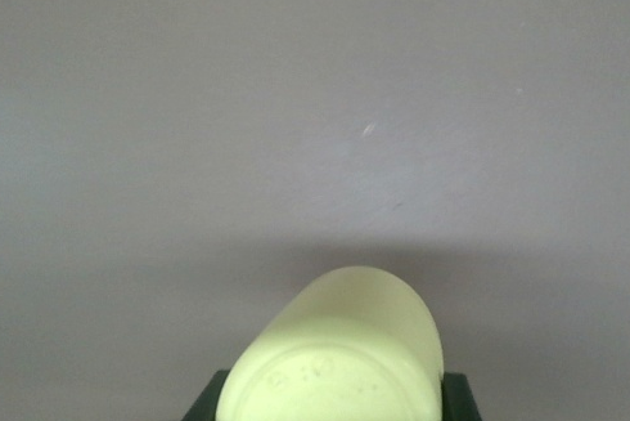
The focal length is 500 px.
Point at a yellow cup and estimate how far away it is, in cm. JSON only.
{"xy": [329, 419], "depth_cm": 11.4}
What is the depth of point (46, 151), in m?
0.302
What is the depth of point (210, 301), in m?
0.298
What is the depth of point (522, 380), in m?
0.291
